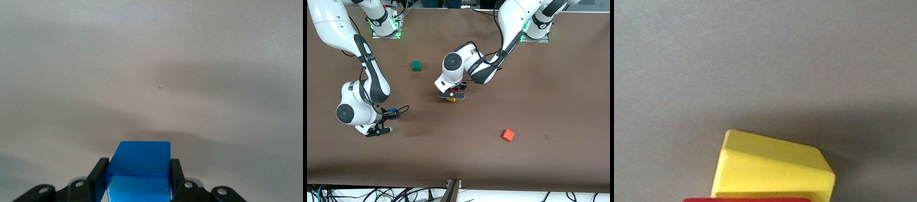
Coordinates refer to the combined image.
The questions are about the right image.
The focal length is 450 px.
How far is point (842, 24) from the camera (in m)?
0.220
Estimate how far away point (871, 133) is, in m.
0.231
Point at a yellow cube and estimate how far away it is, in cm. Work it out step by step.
Pixel: (774, 173)
Edges: (718, 160), (832, 193)
Size in the image = sqrt((832 - 718)**2 + (193 - 160)**2) = 119 px
Physical size ~ 4.8 cm
Depth = focal length * physical size / size in the image = 450 * 4.8 / 119 = 18.2 cm
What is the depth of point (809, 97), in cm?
22.6
